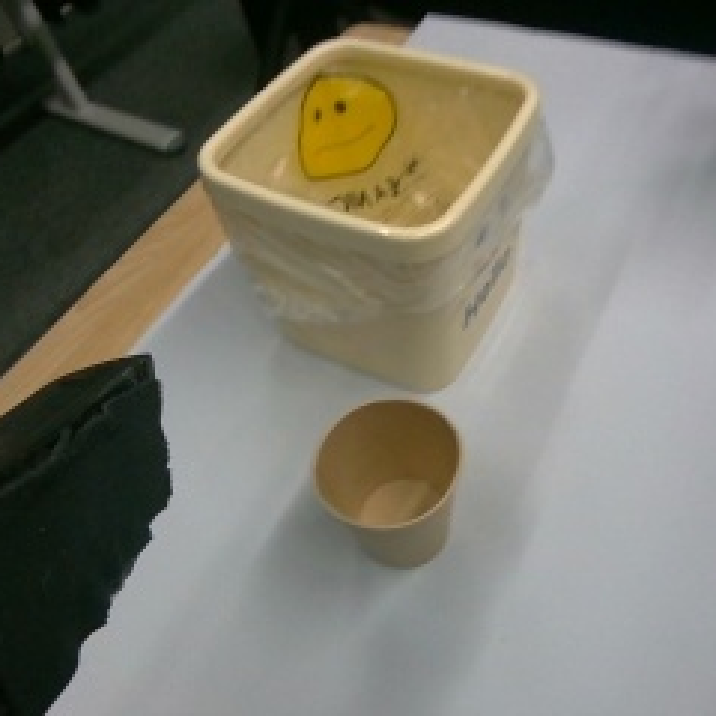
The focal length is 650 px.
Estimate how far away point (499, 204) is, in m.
0.365
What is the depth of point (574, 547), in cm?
36.4
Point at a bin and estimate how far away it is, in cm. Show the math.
Pixel: (398, 317)
Endpoints: (211, 137), (513, 249)
Size in pixels = sqrt((513 - 211)^2 + (249 - 137)^2) = 322 px
Actual size ≈ 19.7 cm
Depth = focal length * actual size / size in pixels = 650 * 19.7 / 322 = 39.8 cm
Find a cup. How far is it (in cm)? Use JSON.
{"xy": [386, 481], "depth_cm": 39.3}
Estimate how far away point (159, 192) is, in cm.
163.9
